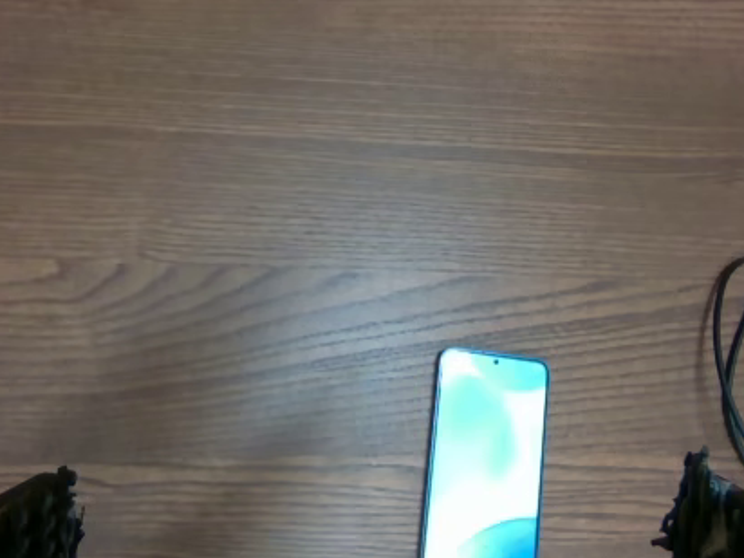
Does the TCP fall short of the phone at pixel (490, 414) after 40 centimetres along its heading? No.
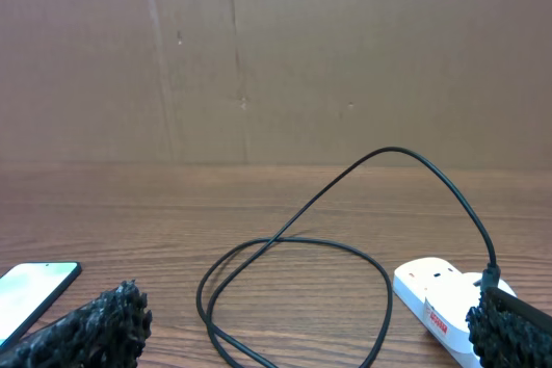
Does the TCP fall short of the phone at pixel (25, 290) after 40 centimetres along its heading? No.
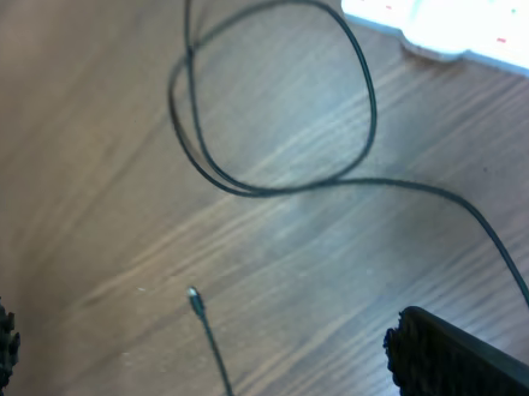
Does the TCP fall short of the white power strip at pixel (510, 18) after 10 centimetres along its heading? Yes.
